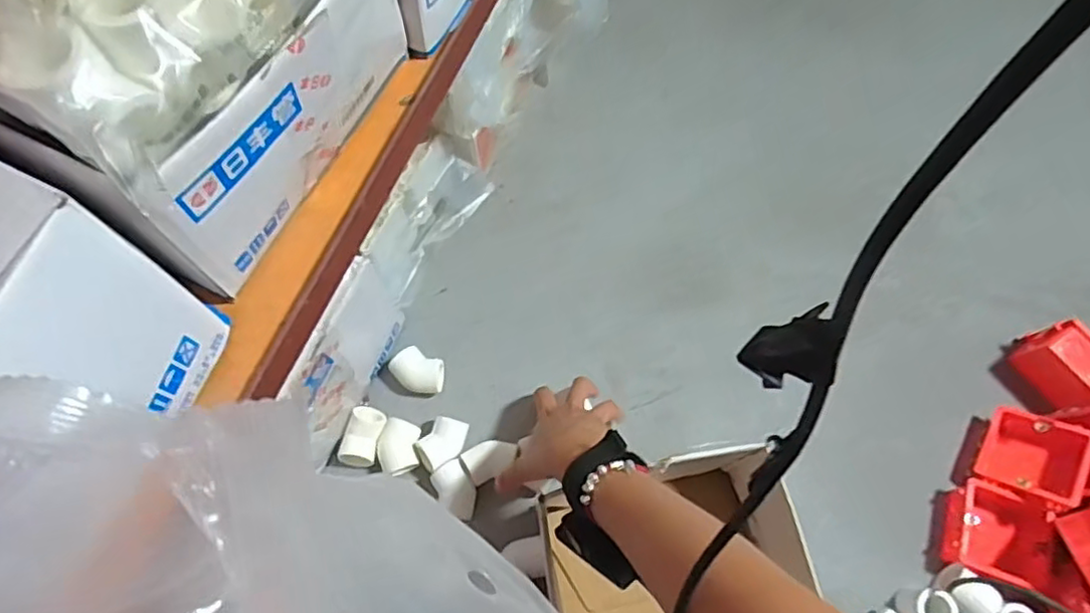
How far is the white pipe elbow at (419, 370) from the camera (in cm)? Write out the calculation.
Edge pixels: (387, 367), (445, 367)
Real span: about 5.9 cm
Span in the image = 445 - 387 = 58 px
Focal length: about 640 px
Depth = focal length * real span / span in the image = 640 * 5.9 / 58 = 65.1 cm
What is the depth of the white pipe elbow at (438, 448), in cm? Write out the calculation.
Edge pixels: (464, 422), (425, 469)
Real span: about 6.0 cm
Span in the image = sqrt((464 - 425)^2 + (469 - 422)^2) = 61 px
Depth = focal length * real span / span in the image = 640 * 6.0 / 61 = 63.0 cm
